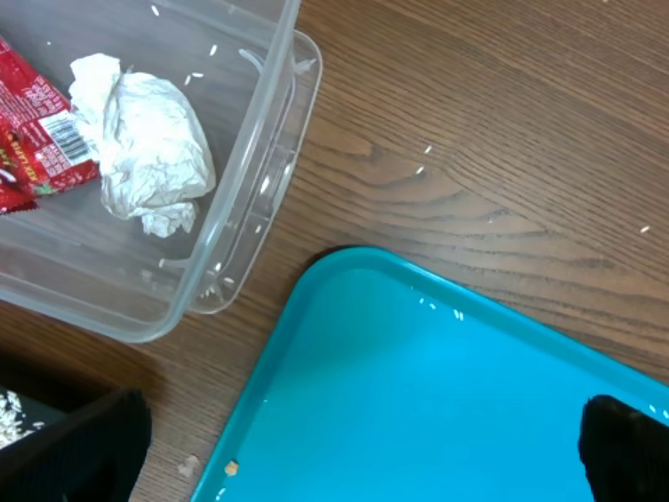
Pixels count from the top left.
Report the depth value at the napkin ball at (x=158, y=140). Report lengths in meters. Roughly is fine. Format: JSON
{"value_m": 0.26}
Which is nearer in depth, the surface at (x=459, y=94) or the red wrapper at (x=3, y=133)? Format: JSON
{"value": "red wrapper at (x=3, y=133)"}
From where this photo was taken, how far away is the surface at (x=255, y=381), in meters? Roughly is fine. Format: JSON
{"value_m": 0.30}
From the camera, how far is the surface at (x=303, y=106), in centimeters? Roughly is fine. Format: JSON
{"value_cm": 30}
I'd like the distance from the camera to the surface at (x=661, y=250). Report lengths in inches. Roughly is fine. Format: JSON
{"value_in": 12}
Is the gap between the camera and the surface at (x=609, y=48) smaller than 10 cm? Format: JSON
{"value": false}
